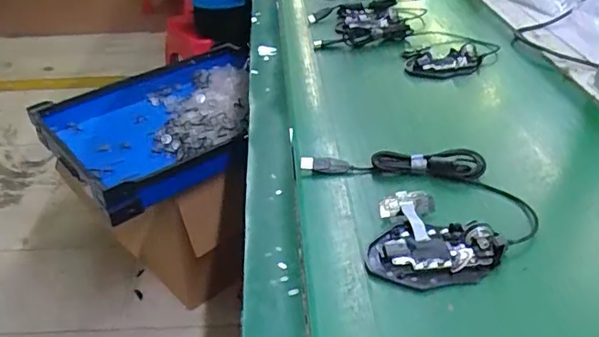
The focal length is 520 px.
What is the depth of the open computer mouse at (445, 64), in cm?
76.8
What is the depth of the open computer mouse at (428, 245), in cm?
51.1
